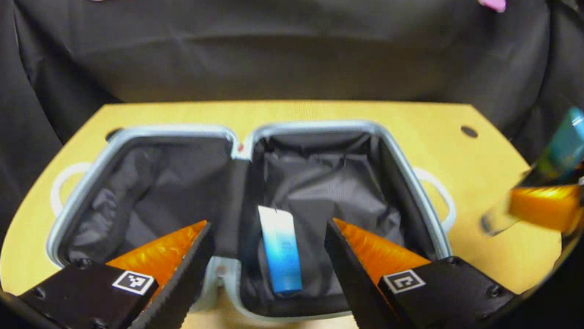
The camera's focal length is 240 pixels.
extra depth of the spot at 420,33 over the spot at 412,273 ... 320 mm
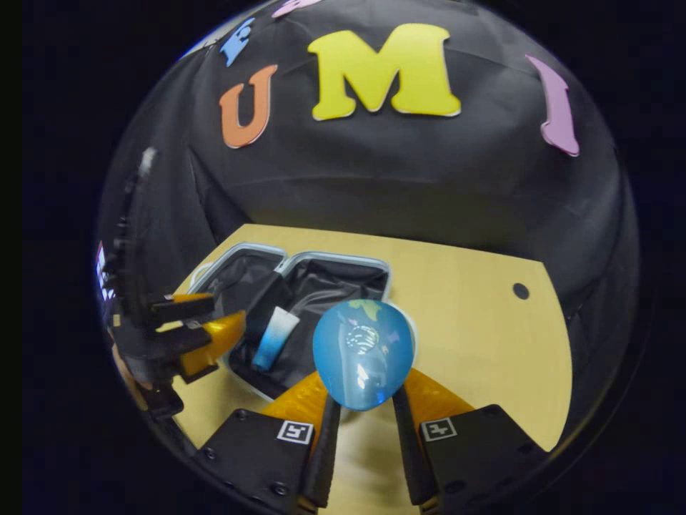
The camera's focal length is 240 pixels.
extra depth of the spot at 537,260 over the wooden table @ 480,322 ... 105 mm
